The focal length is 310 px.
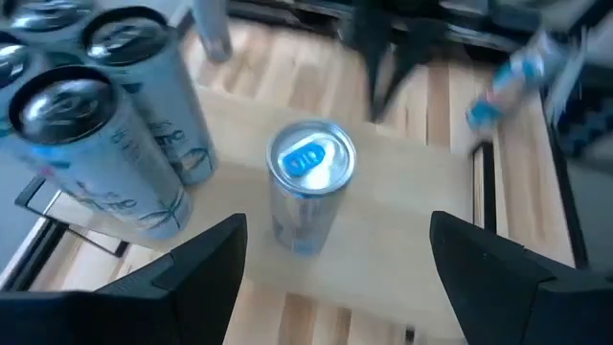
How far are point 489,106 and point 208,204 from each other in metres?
0.478

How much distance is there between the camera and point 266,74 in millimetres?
590

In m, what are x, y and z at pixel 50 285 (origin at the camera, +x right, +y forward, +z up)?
(-0.329, 0.391, -0.140)

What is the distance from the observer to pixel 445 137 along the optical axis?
55.1cm

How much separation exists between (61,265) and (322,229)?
38.2 cm

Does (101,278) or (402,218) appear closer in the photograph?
(402,218)

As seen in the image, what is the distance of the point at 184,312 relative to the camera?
6.4cm

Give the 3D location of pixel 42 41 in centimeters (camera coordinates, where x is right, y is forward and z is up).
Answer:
(-15.7, 18.2, 7.9)

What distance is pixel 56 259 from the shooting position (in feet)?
1.330

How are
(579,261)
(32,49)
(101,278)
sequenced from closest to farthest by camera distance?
(32,49)
(101,278)
(579,261)

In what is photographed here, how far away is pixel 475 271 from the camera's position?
0.080m

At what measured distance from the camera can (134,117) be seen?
17.6cm

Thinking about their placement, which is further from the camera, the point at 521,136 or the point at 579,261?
the point at 521,136

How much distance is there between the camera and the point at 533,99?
610mm

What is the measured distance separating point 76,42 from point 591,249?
2.192 ft

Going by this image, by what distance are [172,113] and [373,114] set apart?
0.484 feet

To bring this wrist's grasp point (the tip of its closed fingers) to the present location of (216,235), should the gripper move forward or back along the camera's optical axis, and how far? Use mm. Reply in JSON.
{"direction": "back", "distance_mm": 24}

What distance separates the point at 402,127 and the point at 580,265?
335mm

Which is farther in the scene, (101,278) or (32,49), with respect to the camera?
(101,278)

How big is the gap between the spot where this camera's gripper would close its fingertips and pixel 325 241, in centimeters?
18.8

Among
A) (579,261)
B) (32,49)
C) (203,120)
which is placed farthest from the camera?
(579,261)

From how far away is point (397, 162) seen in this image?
1.134ft

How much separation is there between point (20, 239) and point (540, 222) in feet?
2.478

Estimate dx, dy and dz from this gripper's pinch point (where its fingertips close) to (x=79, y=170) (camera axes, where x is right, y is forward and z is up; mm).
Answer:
(-133, 56, 22)

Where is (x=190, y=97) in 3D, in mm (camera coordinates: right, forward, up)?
(-87, 227, 57)

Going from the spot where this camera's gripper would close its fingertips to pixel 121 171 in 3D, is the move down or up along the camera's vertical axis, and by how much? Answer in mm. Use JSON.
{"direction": "up", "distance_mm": 21}

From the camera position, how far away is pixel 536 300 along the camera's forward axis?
61 mm
